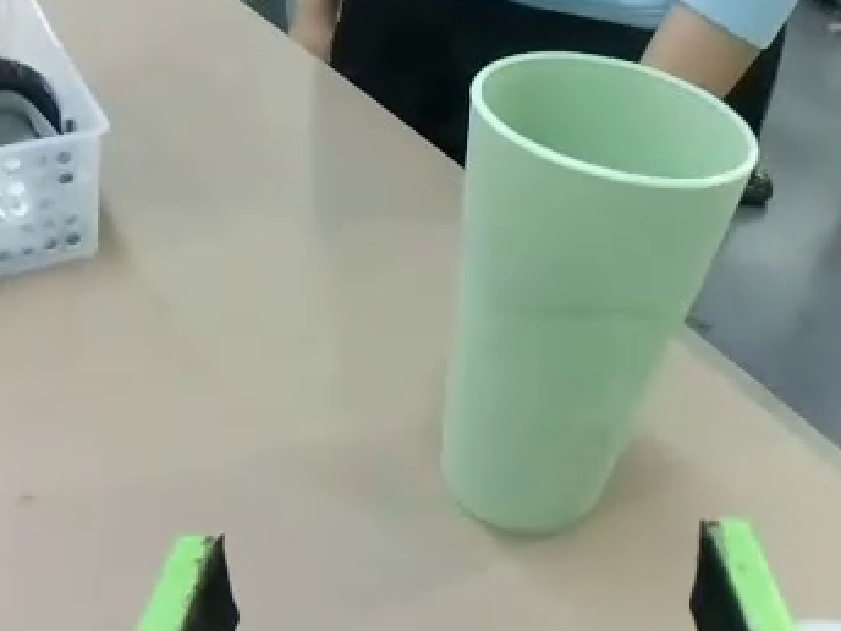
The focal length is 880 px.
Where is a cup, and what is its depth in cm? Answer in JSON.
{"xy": [585, 294], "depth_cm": 24.6}
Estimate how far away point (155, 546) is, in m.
0.29
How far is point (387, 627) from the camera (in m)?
0.28
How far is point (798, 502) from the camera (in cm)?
34.2
